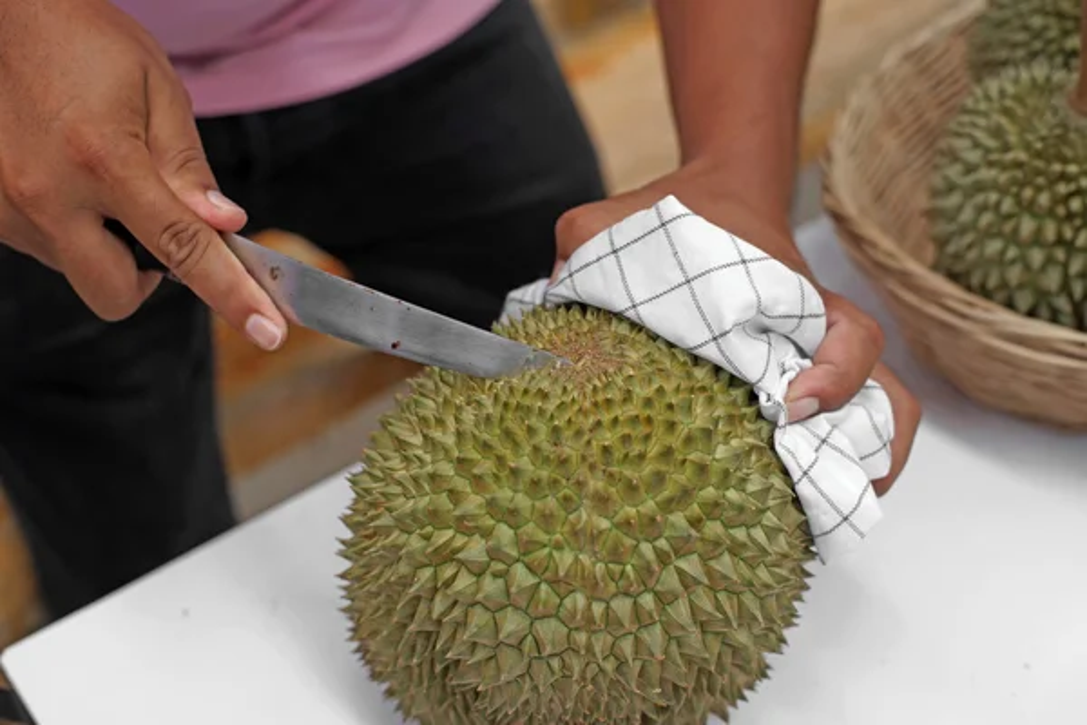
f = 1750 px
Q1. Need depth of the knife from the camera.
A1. 75.3 centimetres

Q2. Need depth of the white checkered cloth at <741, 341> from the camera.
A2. 77.7 centimetres

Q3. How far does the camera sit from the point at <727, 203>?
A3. 86.5 centimetres

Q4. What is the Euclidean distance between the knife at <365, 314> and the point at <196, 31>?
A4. 28.6 centimetres

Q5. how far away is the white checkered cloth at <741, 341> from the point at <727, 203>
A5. 11.2 centimetres

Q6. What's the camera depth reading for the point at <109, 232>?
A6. 78.2 centimetres

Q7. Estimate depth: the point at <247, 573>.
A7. 88.3 centimetres

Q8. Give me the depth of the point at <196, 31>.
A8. 96.0 centimetres

